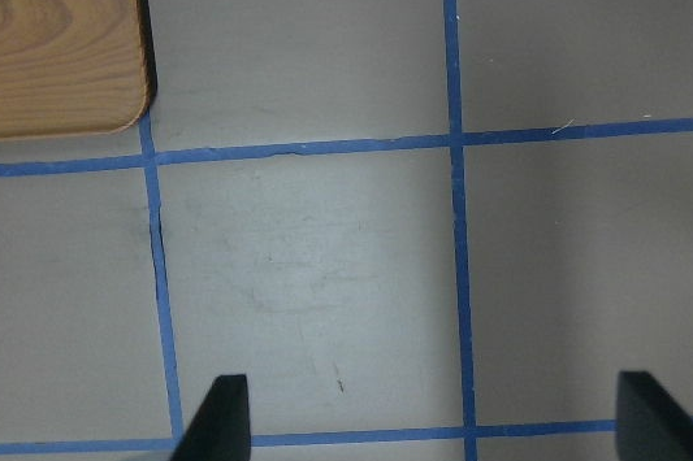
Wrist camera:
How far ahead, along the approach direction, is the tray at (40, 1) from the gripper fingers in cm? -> 31.8
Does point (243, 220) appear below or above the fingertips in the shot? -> above
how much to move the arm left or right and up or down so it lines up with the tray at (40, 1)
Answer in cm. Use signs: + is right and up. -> -27.5, 15.5
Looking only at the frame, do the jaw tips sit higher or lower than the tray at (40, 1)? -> lower
